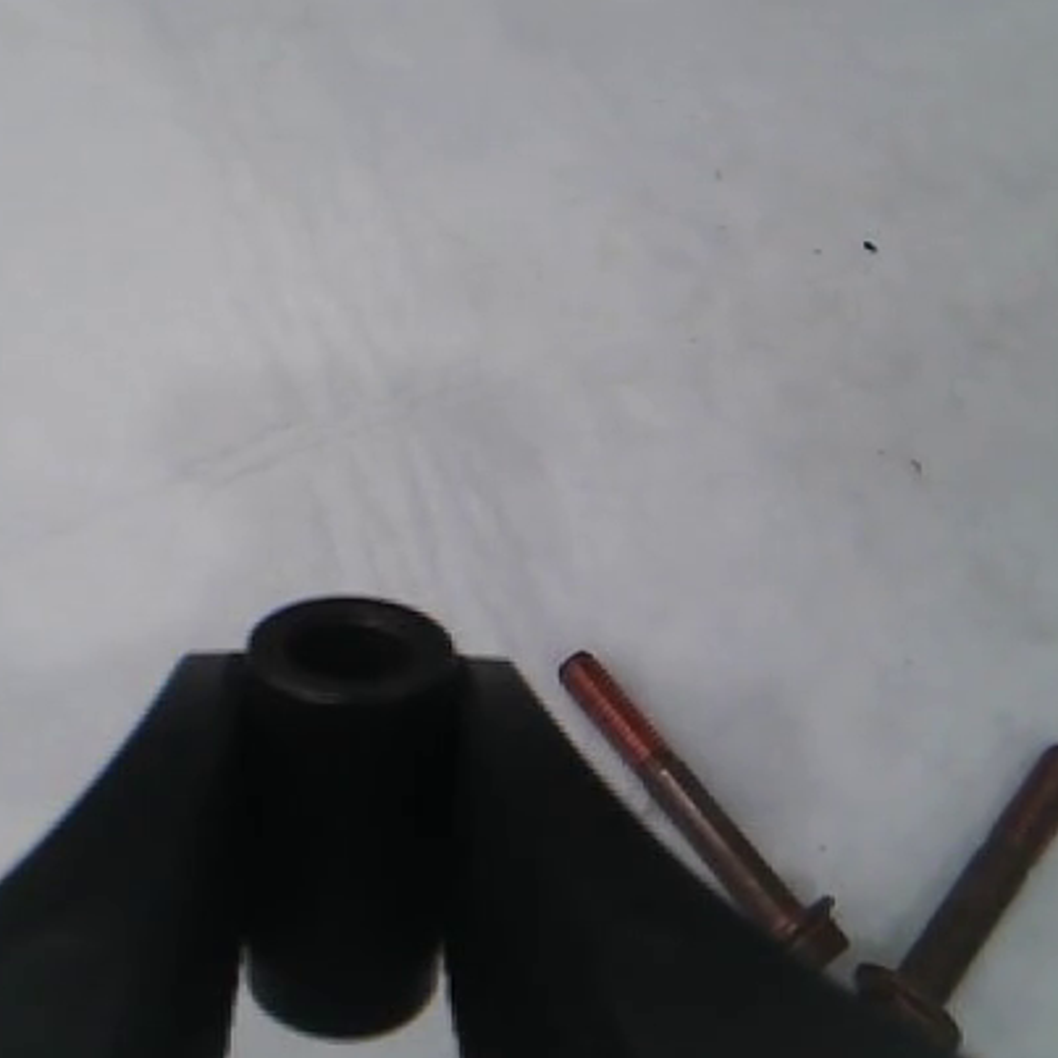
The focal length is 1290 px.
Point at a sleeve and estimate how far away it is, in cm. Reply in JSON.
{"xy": [345, 841], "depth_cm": 10.4}
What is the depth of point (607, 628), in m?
0.288
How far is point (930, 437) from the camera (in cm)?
30.7
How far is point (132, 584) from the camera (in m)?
0.296
